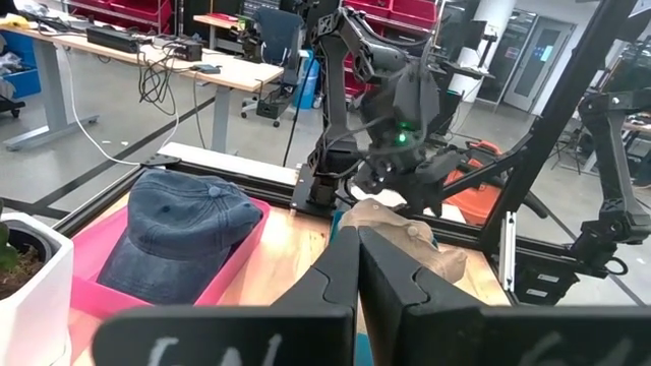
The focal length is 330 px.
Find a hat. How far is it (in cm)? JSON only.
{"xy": [195, 217], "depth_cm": 46.2}
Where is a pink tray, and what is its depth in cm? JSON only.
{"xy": [98, 300], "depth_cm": 36.8}
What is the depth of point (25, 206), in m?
1.784
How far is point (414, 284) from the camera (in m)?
0.067
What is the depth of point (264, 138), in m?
3.205
